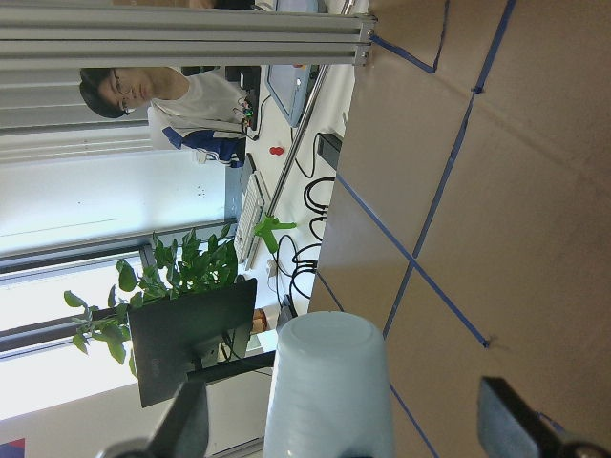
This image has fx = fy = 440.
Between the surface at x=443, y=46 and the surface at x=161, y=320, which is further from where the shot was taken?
surface at x=161, y=320
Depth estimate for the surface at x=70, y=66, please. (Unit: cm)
48.6
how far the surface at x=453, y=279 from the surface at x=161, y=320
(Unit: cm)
74.9
